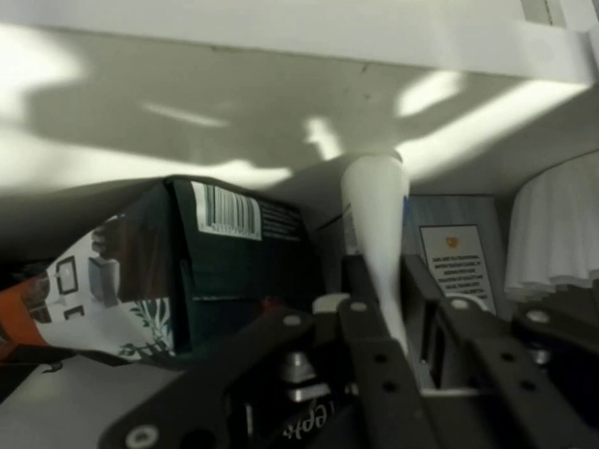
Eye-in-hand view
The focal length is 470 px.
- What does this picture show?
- A black robotic gripper is around a slim white object inside a pale, shadowy compartment, with a dark green box on the left and a ridged white item on the right.
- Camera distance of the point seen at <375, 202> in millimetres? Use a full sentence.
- In this image, the depth of the point seen at <375, 202> is roughly 168 mm.
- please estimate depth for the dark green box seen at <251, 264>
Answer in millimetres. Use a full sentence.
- The camera depth at the dark green box seen at <251, 264> is 184 mm.
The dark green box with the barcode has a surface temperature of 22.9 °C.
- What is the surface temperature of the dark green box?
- 22.9 °C
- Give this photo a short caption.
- Gripper reaching for a white object
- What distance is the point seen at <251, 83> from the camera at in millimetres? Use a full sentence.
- The point seen at <251, 83> lies at roughly 112 mm from the camera.
